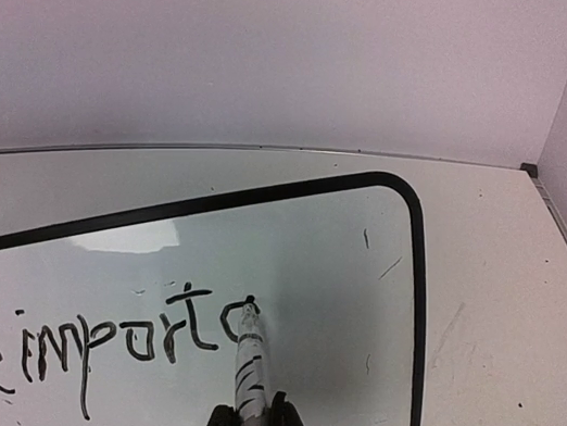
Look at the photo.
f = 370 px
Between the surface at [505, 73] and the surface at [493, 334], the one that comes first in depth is the surface at [493, 334].
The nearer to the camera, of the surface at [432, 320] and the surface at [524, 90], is the surface at [432, 320].
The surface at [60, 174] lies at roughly 54 centimetres from the camera.
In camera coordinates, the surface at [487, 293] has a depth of 34 centimetres.
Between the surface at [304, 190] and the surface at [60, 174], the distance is 54 centimetres.
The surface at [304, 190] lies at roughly 14 centimetres from the camera.
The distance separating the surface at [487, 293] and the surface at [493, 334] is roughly 5 centimetres.
